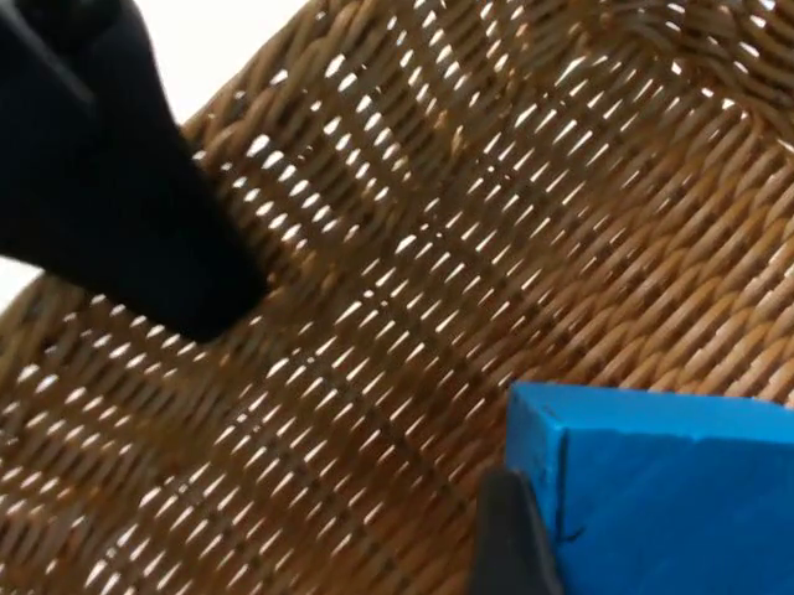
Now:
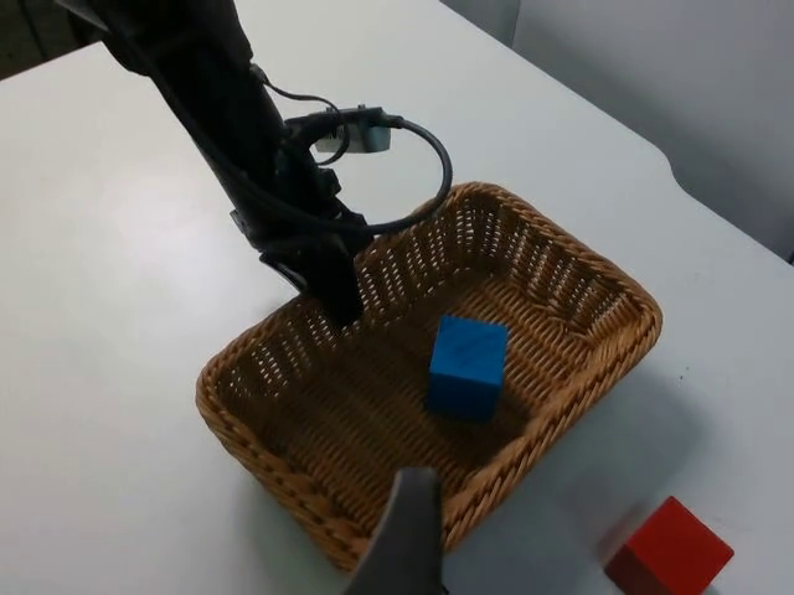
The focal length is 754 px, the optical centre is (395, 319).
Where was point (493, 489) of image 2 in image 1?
out of view
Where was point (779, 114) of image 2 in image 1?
out of view
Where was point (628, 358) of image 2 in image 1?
out of view
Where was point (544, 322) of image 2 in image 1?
out of view
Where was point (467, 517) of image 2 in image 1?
out of view
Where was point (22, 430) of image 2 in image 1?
out of view
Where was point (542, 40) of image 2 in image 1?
out of view
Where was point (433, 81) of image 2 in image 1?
out of view
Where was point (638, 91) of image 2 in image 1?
out of view
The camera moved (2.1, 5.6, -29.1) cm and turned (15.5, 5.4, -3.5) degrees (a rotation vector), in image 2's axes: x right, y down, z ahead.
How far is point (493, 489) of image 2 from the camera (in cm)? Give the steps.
Match in image 1: out of view, so can't triangulate
Estimated depth ≈ 45.8 cm
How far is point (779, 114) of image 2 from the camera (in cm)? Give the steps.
Match in image 1: out of view, so can't triangulate
Estimated depth ≈ 66.7 cm
